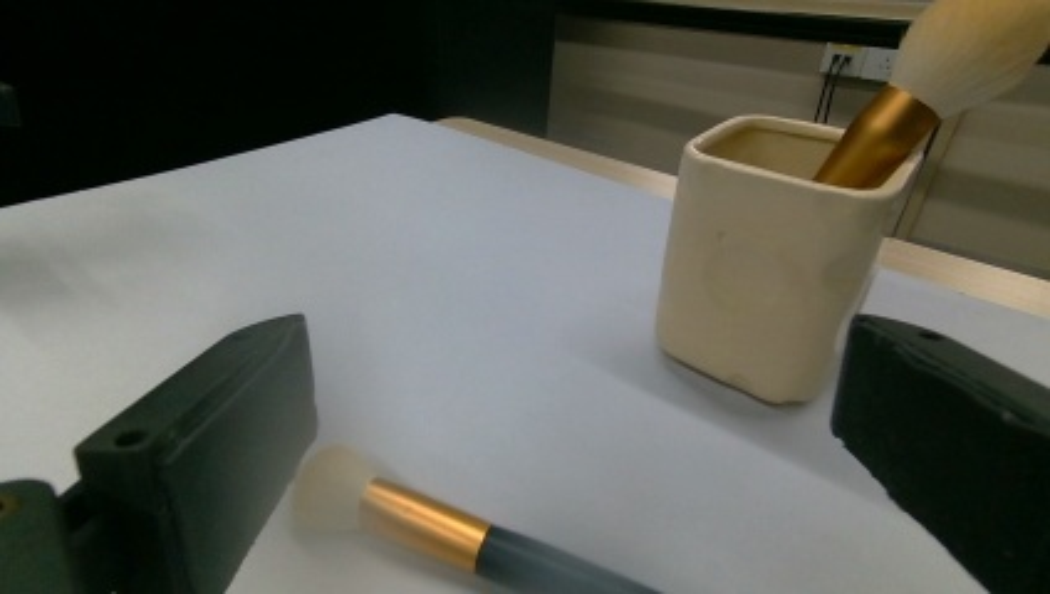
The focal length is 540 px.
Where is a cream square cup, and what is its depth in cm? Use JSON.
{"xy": [773, 233], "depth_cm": 20.5}
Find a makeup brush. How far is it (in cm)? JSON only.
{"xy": [974, 43], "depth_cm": 18.9}
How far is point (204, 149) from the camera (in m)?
0.995
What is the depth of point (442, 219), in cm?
41.2
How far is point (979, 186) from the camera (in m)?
1.165
